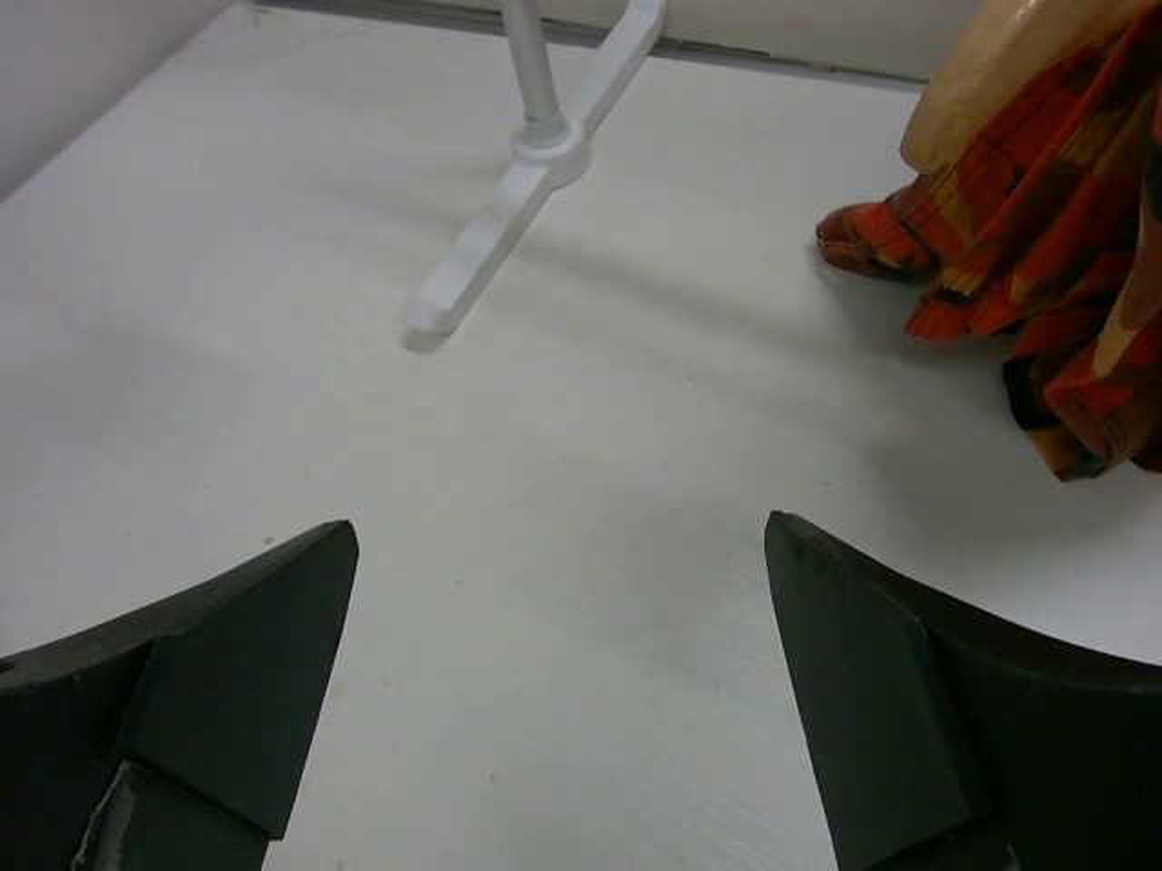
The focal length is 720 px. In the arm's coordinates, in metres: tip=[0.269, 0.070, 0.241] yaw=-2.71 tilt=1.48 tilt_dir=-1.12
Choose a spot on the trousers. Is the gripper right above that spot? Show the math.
Trousers: pixel (1030, 213)
Spot straight below the gripper: (666, 752)
Offset right in the image: about 0.153 m
Offset up in the image: about 0.136 m
Image right, in the arm's axes = (cos(yaw), sin(yaw)) = (cos(-2.71), sin(-2.71)) = (-0.908, -0.418)
Image up, in the arm's axes = (-sin(yaw), cos(yaw)) = (0.418, -0.908)
Move = offset right * image right + offset up * image up = 0.153 * (-0.908, -0.418) + 0.136 * (0.418, -0.908) = (-0.082, -0.187) m
Goal = tip + move = (0.269, 0.070) + (-0.082, -0.187) = (0.187, -0.117) m
Length of the move = sqrt((-0.082)^2 + (-0.187)^2) = 0.204 m
Lined up (within 0.02 m)? 0.204 >= 0.02, so no
